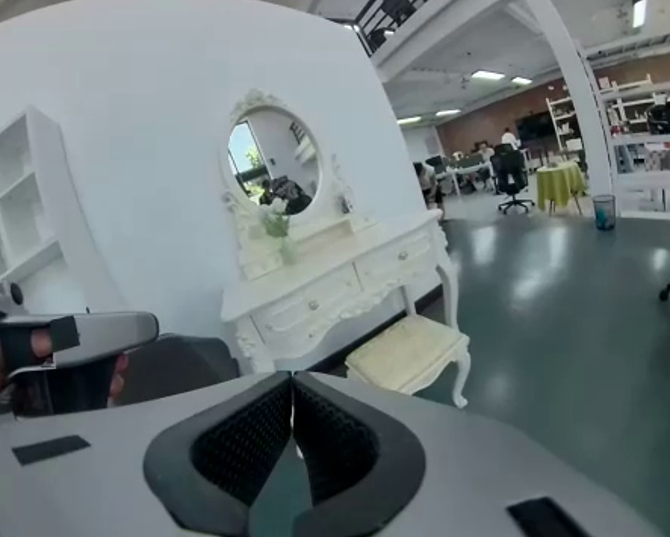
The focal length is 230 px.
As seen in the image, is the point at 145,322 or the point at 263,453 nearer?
the point at 263,453

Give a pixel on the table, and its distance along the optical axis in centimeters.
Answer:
(333,277), 79.2 centimeters

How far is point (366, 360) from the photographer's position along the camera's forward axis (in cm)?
77.5

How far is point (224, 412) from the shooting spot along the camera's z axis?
0.214 ft

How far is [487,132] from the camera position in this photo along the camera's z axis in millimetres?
4284

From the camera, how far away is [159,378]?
501 millimetres

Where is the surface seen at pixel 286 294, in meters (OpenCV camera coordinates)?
(-0.149, 0.081, 0.697)

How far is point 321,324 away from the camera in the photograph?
784 millimetres

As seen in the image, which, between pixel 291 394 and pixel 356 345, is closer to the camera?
pixel 291 394

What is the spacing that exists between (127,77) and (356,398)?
1.48 metres

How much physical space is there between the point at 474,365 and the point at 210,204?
4.986ft

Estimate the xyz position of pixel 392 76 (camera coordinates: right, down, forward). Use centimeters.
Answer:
(95.4, -285.5, 280.1)

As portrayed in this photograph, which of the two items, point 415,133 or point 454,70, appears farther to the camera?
point 415,133

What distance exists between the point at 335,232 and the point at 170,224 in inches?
30.64

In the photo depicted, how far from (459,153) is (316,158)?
526.5 centimetres

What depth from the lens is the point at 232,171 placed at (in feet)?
3.03

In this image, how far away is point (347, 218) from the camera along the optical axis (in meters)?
1.09

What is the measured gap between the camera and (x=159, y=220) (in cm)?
82.4

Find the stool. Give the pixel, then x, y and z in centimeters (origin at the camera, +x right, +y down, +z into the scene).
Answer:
(412, 353), at (26.3, 28.4, 74.5)
